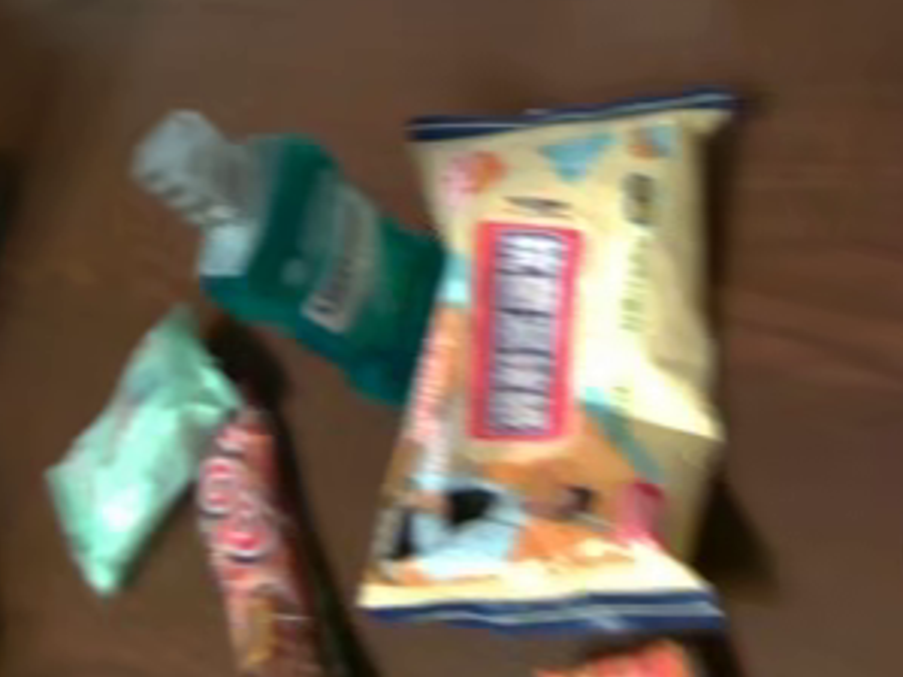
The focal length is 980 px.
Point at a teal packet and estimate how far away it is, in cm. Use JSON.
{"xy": [122, 479], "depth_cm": 47.4}
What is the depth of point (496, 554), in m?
0.341
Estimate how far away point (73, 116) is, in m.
0.714
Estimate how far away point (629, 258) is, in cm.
36.9
